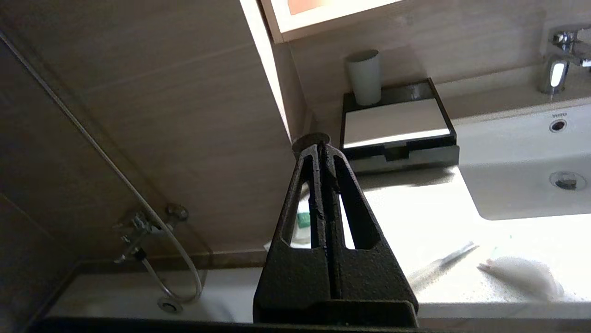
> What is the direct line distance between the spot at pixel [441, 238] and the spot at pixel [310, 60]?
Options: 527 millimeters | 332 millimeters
527 millimeters
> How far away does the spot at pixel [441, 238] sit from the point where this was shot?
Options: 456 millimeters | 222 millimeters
456 millimeters
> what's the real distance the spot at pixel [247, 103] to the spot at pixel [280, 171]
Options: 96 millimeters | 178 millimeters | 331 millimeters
178 millimeters
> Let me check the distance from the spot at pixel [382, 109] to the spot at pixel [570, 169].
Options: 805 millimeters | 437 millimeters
437 millimeters
